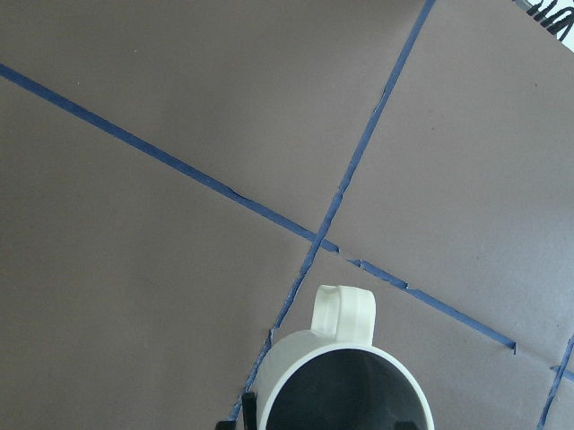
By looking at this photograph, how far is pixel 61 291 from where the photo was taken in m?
0.382

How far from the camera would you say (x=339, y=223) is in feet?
1.524

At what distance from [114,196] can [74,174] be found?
0.040 meters

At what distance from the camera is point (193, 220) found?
1.370 ft

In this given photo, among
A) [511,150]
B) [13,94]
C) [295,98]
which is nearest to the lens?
[13,94]

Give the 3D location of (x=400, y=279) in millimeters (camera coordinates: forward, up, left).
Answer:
(486, -73, -132)

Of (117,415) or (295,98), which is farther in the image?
(295,98)

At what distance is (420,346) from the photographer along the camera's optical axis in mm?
492

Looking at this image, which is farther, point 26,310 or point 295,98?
point 295,98

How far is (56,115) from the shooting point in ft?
1.256

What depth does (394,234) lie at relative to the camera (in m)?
0.484

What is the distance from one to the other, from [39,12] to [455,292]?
530mm

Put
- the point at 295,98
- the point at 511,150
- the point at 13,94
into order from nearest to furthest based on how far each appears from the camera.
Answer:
the point at 13,94
the point at 295,98
the point at 511,150

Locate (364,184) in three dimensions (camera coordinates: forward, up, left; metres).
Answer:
(0.474, 0.038, -0.088)

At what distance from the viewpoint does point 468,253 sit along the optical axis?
514 mm

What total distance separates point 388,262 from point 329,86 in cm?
21.0

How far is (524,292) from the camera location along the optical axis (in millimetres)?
538

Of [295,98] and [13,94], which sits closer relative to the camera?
[13,94]

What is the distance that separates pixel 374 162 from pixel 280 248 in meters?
0.148

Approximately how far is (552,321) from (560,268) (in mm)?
71

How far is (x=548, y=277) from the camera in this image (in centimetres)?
55.0

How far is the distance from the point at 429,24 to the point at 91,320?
494 millimetres

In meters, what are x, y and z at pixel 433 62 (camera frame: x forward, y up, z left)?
(0.502, 0.187, -0.176)
